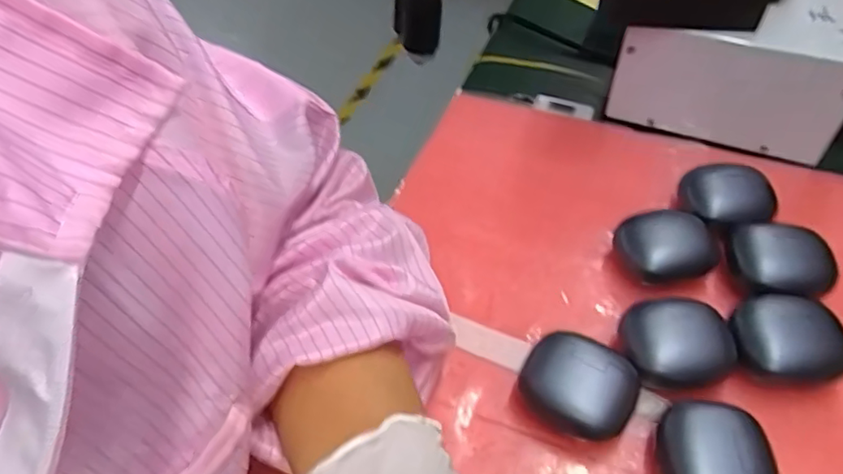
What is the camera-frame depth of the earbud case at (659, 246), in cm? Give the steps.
Opposite edges: (613, 246), (718, 246)
Physical span across the view ≈ 6.5 cm
Span in the image = 718 - 613 = 105 px
Focal length ≈ 590 px
Depth = focal length × physical span / span in the image = 590 × 6.5 / 105 = 36.5 cm
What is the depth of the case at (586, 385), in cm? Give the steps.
Opposite edges: (525, 359), (632, 413)
Physical span across the view ≈ 6.2 cm
Span in the image = √((632 - 525)² + (413 - 359)²) = 120 px
Depth = focal length × physical span / span in the image = 590 × 6.2 / 120 = 30.5 cm
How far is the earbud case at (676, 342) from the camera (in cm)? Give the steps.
Opposite edges: (618, 341), (734, 342)
Physical span across the view ≈ 6.2 cm
Span in the image = √((734 - 618)² + (342 - 341)²) = 116 px
Depth = focal length × physical span / span in the image = 590 × 6.2 / 116 = 31.5 cm
